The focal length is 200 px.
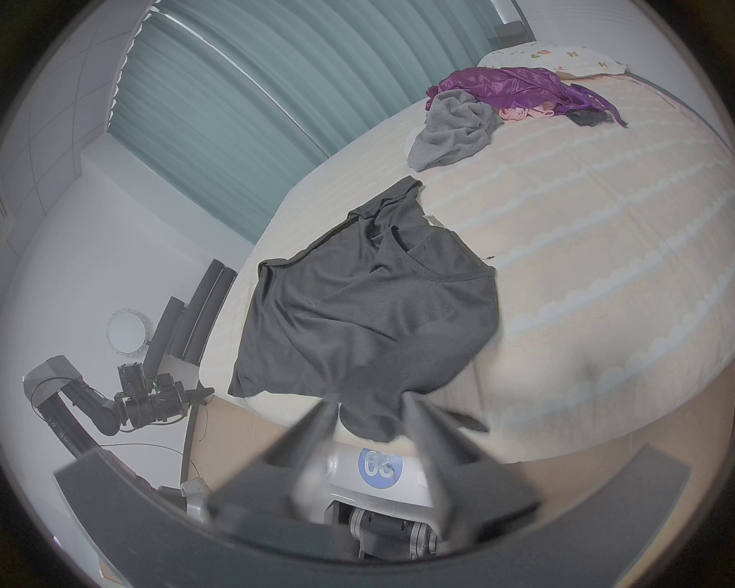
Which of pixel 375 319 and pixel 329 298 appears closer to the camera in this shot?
pixel 375 319

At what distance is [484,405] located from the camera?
143 millimetres

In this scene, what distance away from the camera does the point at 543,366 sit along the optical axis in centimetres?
12.7

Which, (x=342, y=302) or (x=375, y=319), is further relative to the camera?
(x=342, y=302)

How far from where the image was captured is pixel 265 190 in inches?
68.47

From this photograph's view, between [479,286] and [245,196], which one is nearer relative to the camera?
[479,286]

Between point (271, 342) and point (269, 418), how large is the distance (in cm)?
15.3

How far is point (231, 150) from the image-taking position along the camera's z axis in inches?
52.59

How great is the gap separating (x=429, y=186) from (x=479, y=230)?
0.528ft

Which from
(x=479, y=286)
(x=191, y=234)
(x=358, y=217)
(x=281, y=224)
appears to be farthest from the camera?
(x=191, y=234)

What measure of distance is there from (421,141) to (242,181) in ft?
6.70

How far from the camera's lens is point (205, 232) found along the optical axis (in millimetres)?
1917

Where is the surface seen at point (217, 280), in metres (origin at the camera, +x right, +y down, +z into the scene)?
(-1.765, -0.168, 1.995)

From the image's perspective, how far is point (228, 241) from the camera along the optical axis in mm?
2166

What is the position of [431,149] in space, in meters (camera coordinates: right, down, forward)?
(0.131, -0.295, 0.338)

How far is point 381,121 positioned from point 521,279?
5.316ft

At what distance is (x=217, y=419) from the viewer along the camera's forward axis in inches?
54.57

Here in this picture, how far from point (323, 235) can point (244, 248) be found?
8.047 ft

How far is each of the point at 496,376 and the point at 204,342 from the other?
8.010 ft

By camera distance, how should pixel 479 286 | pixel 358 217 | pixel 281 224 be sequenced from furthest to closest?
pixel 281 224 → pixel 358 217 → pixel 479 286

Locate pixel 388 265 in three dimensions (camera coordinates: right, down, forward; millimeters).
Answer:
(30, -41, 275)

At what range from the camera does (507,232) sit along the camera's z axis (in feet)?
0.67

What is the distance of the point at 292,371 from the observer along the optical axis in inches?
12.01
